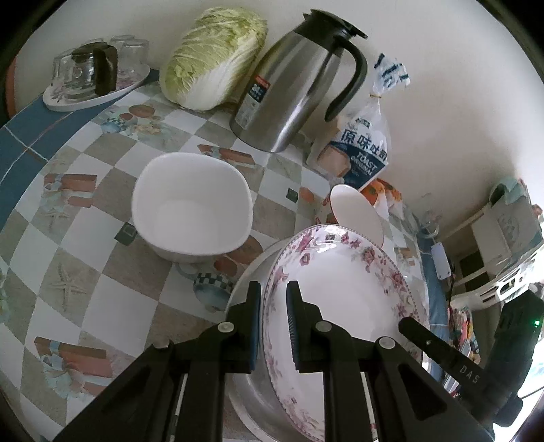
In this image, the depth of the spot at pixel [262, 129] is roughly 32.2 centimeters.
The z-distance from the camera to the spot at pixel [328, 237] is 17.0 centimeters.
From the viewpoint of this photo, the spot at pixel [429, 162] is 43.9 centimeters away.
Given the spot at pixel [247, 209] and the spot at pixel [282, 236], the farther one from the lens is the spot at pixel [282, 236].
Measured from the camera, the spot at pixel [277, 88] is 26.4 centimeters away.
